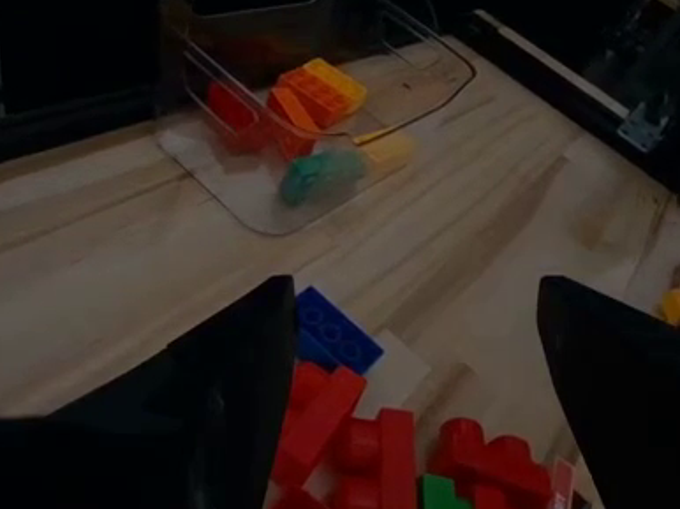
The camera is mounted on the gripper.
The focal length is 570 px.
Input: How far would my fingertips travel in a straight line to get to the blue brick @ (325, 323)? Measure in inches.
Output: Around 10 in, I'd say.
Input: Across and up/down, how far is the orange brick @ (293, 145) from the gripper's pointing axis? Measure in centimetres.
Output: The alignment correction needed for the orange brick @ (293, 145) in the end effector's frame is 7 cm to the left and 5 cm down.
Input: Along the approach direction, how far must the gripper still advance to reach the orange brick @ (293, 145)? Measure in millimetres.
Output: 349 mm along the approach axis.
